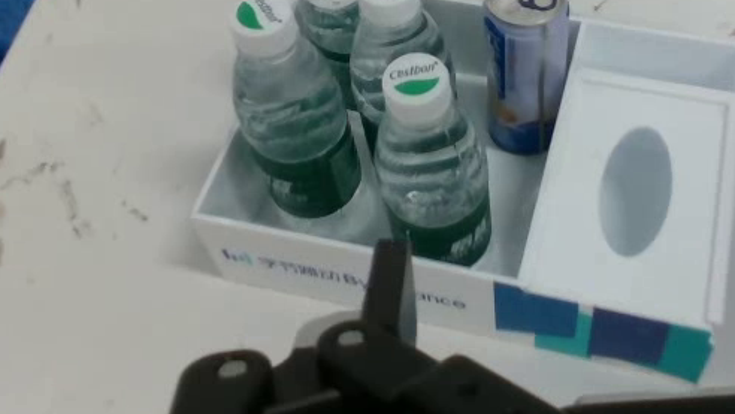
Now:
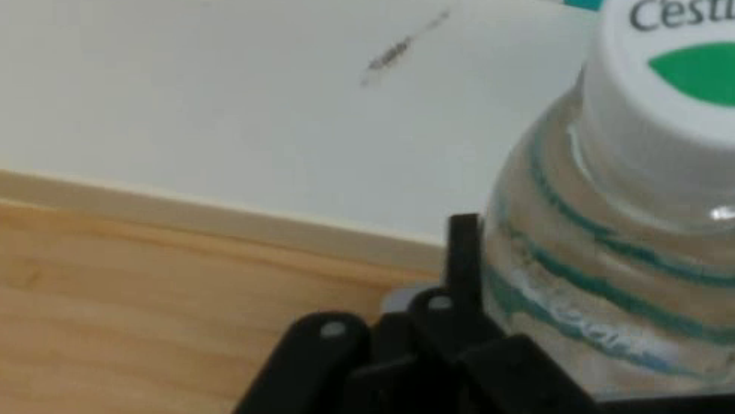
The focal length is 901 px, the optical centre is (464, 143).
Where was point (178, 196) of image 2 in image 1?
out of view
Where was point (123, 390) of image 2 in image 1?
out of view
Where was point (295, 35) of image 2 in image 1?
hidden
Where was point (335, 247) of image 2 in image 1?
out of view
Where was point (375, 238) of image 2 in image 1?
out of view
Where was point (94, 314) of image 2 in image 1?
out of view
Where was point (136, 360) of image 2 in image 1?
out of view
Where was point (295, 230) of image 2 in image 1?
out of view
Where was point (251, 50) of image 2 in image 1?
hidden
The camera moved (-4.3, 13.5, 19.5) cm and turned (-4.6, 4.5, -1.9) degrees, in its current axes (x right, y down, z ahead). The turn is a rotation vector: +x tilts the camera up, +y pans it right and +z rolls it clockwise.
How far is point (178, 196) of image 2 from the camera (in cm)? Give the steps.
Match in image 1: out of view, so can't triangulate
Estimated depth ≈ 29.6 cm
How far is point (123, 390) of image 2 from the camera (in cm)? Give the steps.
Match in image 1: out of view, so can't triangulate
Estimated depth ≈ 27.3 cm
